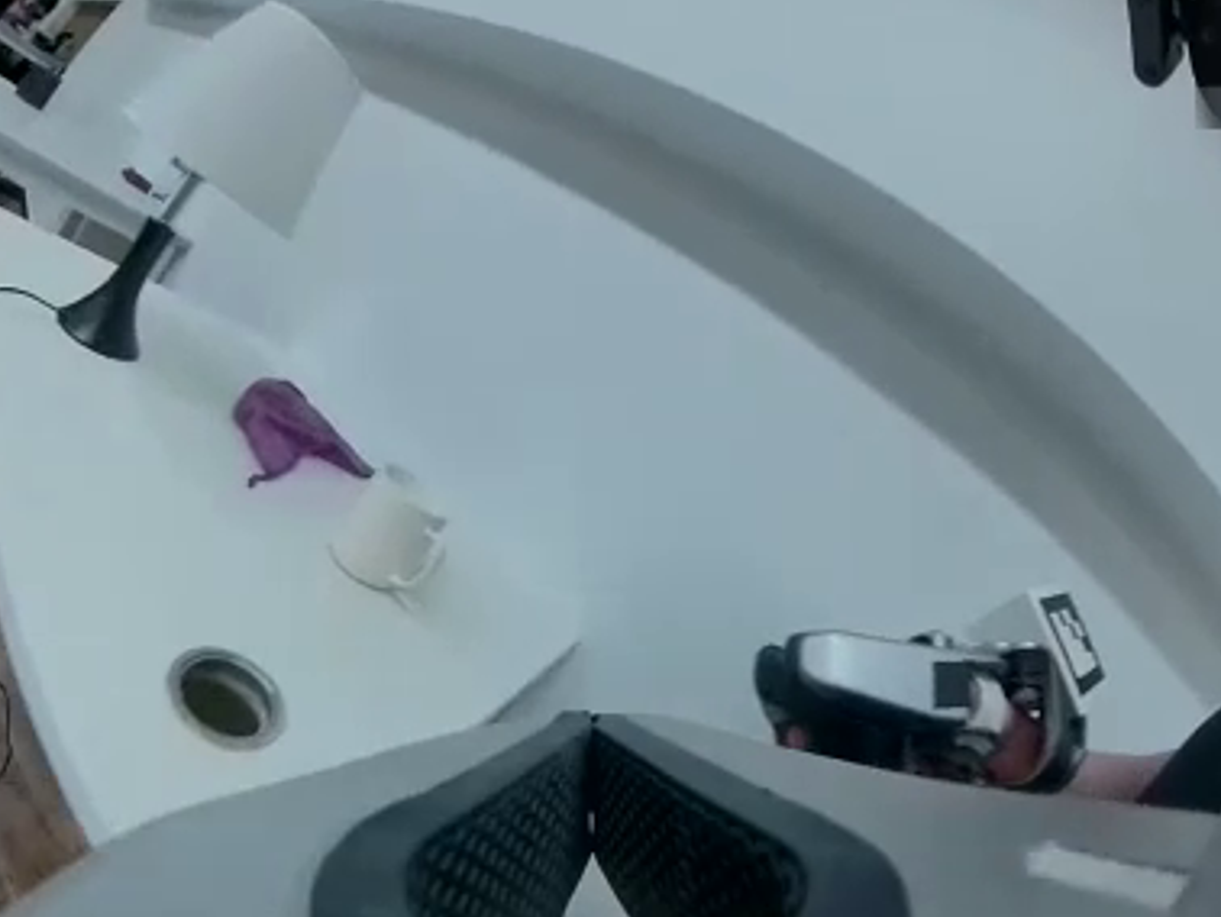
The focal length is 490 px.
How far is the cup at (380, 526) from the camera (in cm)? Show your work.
Physical span: about 8.8 cm
Edges: (352, 506), (433, 564)
Span in pixels = sqrt((433 - 352)^2 + (564 - 506)^2) = 100 px
Depth = focal length * physical span / span in pixels = 490 * 8.8 / 100 = 43.1 cm
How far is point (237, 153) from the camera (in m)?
0.32
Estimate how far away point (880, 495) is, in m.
0.60
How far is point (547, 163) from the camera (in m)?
0.79
